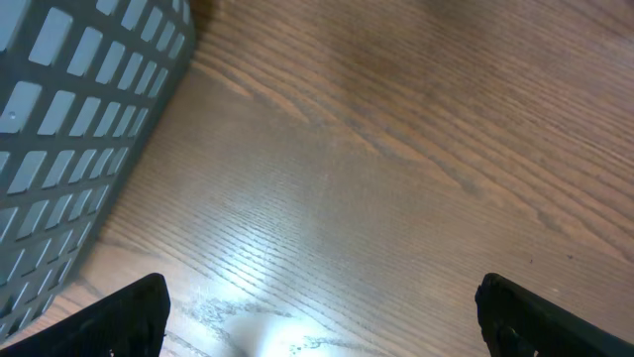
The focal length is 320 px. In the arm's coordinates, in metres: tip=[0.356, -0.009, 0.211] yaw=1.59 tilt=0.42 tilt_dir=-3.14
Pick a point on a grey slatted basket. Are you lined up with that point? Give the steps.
Grey slatted basket: at (95, 54)
Where the gripper would land: (315, 206)
Error right in the picture ≈ -0.123 m
Error up in the picture ≈ 0.099 m
Picture right, in the arm's axes = (cos(yaw), sin(yaw)) = (cos(1.59), sin(1.59)) = (-0.019, 1.000)
Picture up, in the arm's axes = (-sin(yaw), cos(yaw)) = (-1.000, -0.019)
Move = error right × picture right + error up × picture up = -0.123 × (-0.019, 1.000) + 0.099 × (-1.000, -0.019) = (-0.097, -0.125) m
Goal = tip + move = (0.356, -0.009) + (-0.097, -0.125) = (0.259, -0.134) m
Length of the move = √((-0.097)² + (-0.125)²) = 0.158 m
Lined up (within 0.02 m)? 0.158 ≥ 0.02, so no
